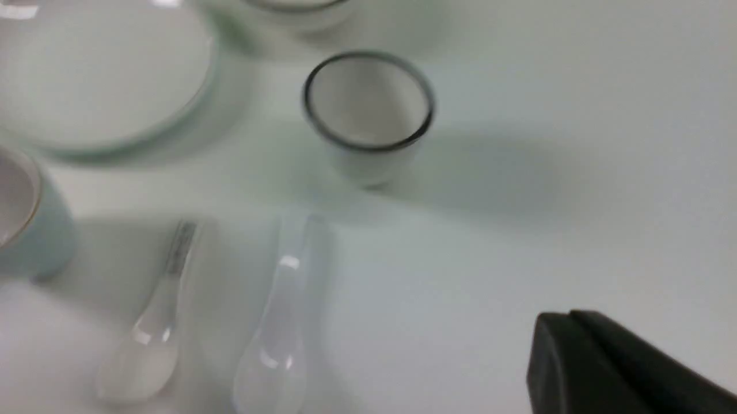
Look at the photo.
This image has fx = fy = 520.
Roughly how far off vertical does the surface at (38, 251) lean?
Roughly 14 deg.
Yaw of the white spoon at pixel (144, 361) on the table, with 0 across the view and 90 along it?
Roughly 71 deg.
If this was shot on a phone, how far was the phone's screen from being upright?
Roughly 61 deg.
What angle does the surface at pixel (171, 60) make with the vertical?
Roughly 84 deg.
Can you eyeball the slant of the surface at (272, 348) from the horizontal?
Roughly 9 deg.
